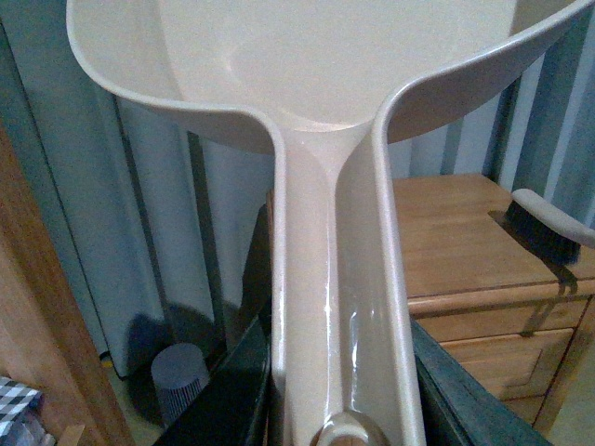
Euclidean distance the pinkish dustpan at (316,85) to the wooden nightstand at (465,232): 53.4 cm.
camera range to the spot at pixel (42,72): 62.3 cm.
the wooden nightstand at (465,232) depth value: 63.0 cm.
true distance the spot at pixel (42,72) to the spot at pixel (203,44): 59.6 cm.
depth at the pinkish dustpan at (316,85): 18.0 cm.
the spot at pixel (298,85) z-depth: 18.3 cm.
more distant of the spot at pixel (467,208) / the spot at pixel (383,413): The spot at pixel (467,208).
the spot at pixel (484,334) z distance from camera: 53.5 cm.
